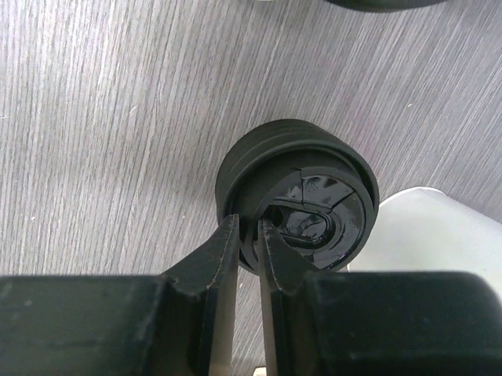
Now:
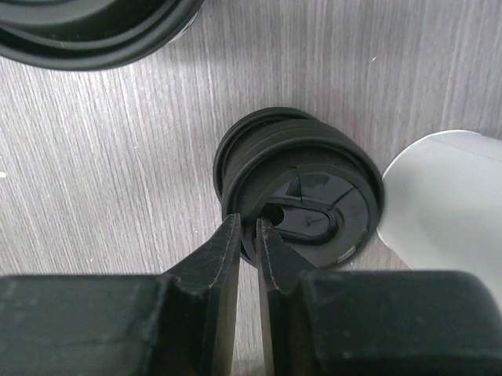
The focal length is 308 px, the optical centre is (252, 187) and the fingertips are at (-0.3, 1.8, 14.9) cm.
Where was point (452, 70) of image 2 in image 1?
[453, 139]
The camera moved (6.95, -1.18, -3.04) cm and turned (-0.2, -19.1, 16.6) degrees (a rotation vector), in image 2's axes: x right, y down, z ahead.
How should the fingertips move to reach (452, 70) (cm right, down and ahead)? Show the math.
Match in image 1: (453, 139)
Lens distortion: small
Without the rotation = (453, 139) rotated by (0.2, 19.1, -16.6) degrees = (613, 28)
Parallax in x = 613 - 452 = 161 px
Pixels from centre = 613 - 252 = 361 px
Depth = (focal length · move right - pixels from centre · move ahead) / parallax = (308 · 6.95 - 361 · (-3.04)) / 161 = (2140.6 - (-1097.44)) / 161 = 3238.04 / 161 = 20.1 cm
Right of the camera ≈ 13.2 cm
Down from the camera ≈ -7.8 cm
Offset = (right, down, depth) - fingertips = (13.2, -7.8, 20.1) - (-0.3, 1.8, 14.9) = (13.5, -9.6, 5.2) cm
Between the fingers? no
